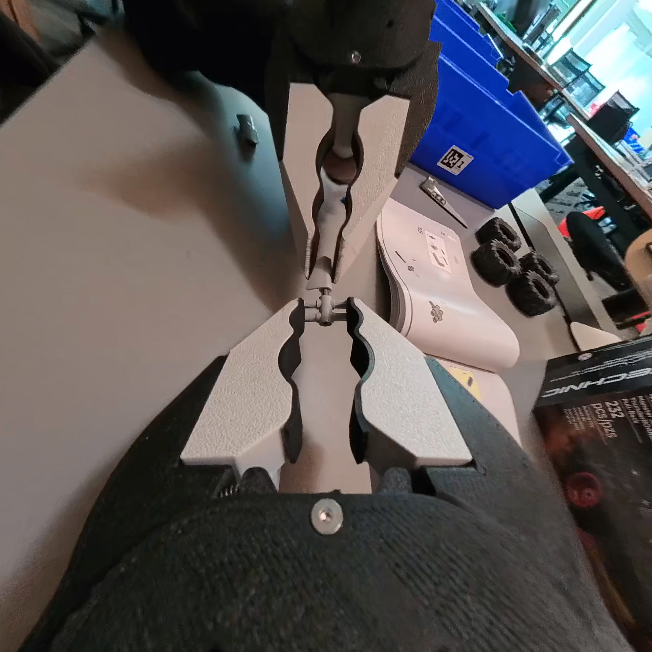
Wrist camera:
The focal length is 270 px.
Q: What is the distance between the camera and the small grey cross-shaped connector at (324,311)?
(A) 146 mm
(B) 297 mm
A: (A) 146 mm
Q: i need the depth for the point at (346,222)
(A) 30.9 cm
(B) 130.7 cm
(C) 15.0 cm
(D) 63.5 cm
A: (C) 15.0 cm
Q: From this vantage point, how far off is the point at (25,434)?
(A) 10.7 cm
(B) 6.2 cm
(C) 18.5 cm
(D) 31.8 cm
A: (A) 10.7 cm
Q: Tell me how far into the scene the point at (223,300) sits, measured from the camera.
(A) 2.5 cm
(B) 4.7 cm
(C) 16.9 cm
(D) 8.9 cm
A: (C) 16.9 cm
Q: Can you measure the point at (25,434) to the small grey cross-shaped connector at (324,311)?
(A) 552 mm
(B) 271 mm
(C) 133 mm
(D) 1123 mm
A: (C) 133 mm
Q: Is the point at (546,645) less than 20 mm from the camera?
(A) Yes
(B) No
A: (B) No
